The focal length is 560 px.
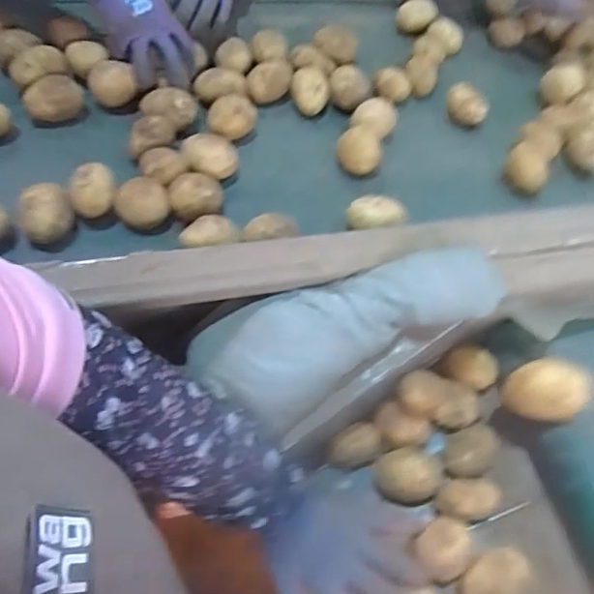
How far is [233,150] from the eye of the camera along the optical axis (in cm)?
64.5

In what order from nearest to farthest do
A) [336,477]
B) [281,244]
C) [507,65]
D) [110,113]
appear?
[281,244] → [336,477] → [110,113] → [507,65]

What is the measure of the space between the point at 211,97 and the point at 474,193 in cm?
34.6

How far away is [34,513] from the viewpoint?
24.0cm

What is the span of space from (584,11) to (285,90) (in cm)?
45.1

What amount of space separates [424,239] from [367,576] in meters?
0.32

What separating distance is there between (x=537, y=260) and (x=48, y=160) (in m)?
0.55

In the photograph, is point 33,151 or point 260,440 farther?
point 33,151

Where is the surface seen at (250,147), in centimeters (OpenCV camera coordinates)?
(-5.6, -18.0, 66.9)

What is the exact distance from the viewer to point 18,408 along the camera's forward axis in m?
0.26

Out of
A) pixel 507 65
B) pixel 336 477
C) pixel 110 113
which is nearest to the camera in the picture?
pixel 336 477

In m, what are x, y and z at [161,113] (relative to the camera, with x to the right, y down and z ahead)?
(-0.155, -0.209, 0.634)

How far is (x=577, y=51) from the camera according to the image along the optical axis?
0.83 m

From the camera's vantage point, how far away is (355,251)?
0.53m

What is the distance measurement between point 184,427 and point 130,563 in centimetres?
10.4

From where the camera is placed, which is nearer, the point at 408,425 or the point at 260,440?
the point at 260,440

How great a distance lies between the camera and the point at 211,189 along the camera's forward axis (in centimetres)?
59.0

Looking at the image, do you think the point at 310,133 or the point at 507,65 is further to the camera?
the point at 507,65

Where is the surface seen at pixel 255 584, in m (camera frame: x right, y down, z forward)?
(-0.084, 0.587, 1.134)

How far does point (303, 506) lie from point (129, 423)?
229 millimetres

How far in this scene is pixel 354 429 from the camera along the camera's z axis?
58.9 centimetres

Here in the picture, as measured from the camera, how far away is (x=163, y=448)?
1.290 feet

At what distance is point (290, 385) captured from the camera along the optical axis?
49.3 centimetres
